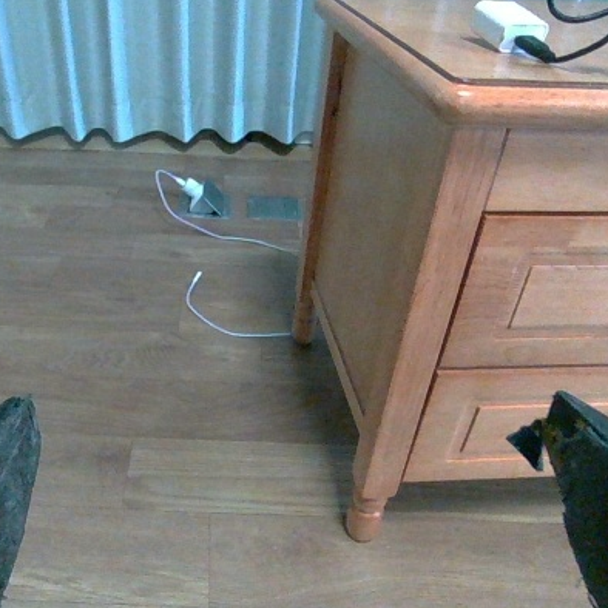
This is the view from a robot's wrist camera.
Prompt: The wooden nightstand right of the gripper?
Response: Yes

Prompt: Moving forward 15 centimetres along where it's aimed, does the hand stay short of the wooden nightstand?
Response: Yes

